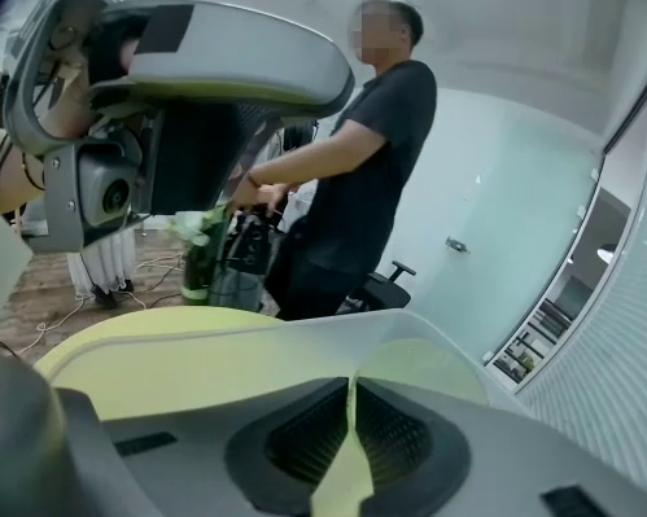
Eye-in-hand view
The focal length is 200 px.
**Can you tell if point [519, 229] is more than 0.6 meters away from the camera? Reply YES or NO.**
YES

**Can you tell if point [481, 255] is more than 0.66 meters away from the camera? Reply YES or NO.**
YES

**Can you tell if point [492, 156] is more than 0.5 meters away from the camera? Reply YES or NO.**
YES

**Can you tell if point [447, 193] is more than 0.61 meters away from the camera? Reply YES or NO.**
YES

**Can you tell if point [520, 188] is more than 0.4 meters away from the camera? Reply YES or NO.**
YES

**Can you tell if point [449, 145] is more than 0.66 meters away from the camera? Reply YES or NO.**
YES

